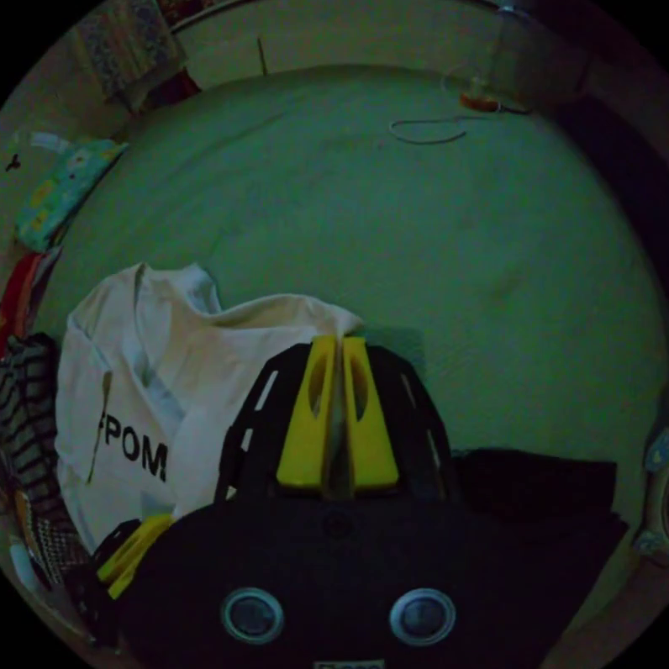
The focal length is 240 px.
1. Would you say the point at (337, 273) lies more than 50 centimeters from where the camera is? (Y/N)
N
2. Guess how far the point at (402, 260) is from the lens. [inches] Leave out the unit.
9.6
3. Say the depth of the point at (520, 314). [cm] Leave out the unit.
20.9
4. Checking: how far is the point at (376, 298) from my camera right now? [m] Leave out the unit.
0.232
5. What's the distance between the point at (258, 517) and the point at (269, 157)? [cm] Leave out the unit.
47.1
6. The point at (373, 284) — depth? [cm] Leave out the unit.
23.7
